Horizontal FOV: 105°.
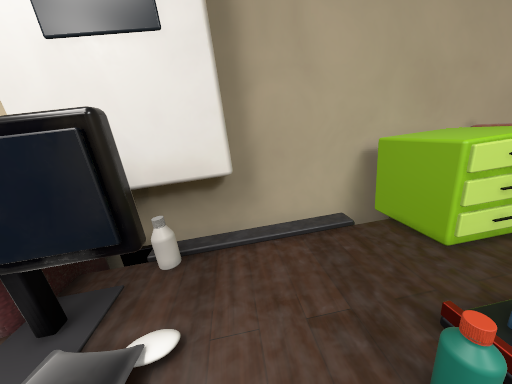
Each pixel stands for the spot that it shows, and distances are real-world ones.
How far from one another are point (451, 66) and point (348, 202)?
2.674ft

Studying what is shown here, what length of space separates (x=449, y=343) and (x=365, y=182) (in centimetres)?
90.0

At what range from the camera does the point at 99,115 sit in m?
0.409

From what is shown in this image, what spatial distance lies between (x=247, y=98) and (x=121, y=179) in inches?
25.37

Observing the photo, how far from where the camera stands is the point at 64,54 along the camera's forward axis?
0.619 m

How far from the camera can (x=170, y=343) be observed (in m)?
0.446

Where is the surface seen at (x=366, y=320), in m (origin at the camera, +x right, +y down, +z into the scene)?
(0.263, 0.306, 0.473)

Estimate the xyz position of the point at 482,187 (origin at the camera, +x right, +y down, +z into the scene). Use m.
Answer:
(0.701, -0.014, 0.615)

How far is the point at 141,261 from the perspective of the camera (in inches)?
39.66

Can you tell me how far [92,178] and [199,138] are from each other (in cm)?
39.3

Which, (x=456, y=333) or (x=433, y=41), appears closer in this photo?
(x=456, y=333)

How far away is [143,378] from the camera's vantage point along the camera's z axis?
41.4cm

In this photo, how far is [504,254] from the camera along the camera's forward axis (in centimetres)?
61.9

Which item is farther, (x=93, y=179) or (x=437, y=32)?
(x=437, y=32)

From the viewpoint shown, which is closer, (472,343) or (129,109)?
(472,343)

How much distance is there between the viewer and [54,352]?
1.459 ft

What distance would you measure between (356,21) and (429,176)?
72.5cm

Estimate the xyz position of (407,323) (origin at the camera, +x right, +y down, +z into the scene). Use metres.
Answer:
(0.347, 0.301, 0.455)

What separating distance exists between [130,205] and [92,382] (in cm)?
33.0

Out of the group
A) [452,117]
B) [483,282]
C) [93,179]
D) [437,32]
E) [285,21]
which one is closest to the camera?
[93,179]

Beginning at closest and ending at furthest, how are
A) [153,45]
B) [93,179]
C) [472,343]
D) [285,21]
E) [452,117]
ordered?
[472,343] → [93,179] → [153,45] → [285,21] → [452,117]

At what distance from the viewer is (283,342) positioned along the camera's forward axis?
448mm

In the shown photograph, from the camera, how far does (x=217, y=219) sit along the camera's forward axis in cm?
103.1
